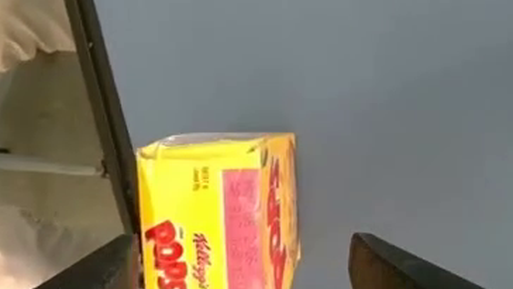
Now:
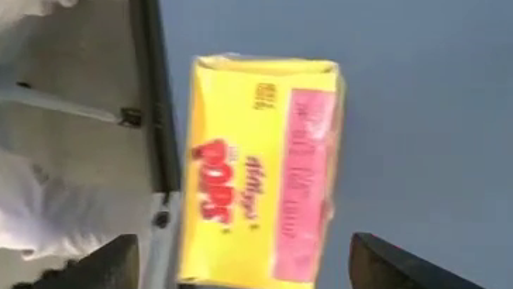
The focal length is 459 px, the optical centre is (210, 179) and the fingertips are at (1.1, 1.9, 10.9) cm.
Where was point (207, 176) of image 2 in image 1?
[161, 255]
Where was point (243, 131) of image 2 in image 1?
[186, 212]
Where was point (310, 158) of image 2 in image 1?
[248, 229]
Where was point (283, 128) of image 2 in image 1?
[221, 206]
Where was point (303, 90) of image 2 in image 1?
[232, 170]
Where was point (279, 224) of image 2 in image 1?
out of view
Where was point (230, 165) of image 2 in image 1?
[180, 243]
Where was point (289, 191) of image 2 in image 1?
[233, 259]
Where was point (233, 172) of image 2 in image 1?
[183, 249]
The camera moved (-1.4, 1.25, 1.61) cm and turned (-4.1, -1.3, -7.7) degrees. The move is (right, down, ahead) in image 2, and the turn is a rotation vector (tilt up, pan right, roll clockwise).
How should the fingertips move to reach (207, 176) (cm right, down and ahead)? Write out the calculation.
Match in image 1: (161, 255)
Lens distortion: small
With the camera's turn undone = (161, 255) rotated by (4.1, 1.3, 7.7) degrees = (164, 215)
Disparity in x = 164 − 207 = -43 px
Pixels from centre = 164 − 210 = -46 px
Depth = (focal length × move right − pixels from centre × move ahead) / disparity = (459 × (-1.4) − (-46) × 1.61) / (-43) = (-642.6 − (-74.06)) / (-43) = -568.54 / (-43) = 13.2 cm
Right of the camera = (x − centre x) × depth / focal length = (207 − 210) × 13.2 / 459 = -0.1 cm
Down from the camera = (y − centre y) × depth / focal length = (176 − 179) × 13.2 / 459 = -0.1 cm
Offset = (right, down, depth) − fingertips = (-0.1, -0.1, 13.2) − (1.1, 1.9, 10.9) = (-1.2, -2.0, 2.3) cm
Between the fingers? no
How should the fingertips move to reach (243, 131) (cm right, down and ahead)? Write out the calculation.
Match in image 1: (186, 212)
Lens distortion: small
With the camera's turn undone = (186, 212) rotated by (4.1, 1.3, 7.7) degrees = (194, 176)
Disparity in x = 194 − 243 = -49 px
Pixels from centre = 194 − 210 = -16 px
Depth = (focal length × move right − pixels from centre × move ahead) / disparity = (459 × (-1.4) − (-16) × 1.61) / (-49) = (-642.6 − (-25.76)) / (-49) = -616.84 / (-49) = 12.6 cm
Right of the camera = (x − centre x) × depth / focal length = (243 − 210) × 12.6 / 459 = 0.9 cm
Down from the camera = (y − centre y) × depth / focal length = (131 − 179) × 12.6 / 459 = -1.3 cm
Offset = (right, down, depth) − fingertips = (0.9, -1.3, 12.6) − (1.1, 1.9, 10.9) = (-0.2, -3.2, 1.7) cm
Between the fingers? no
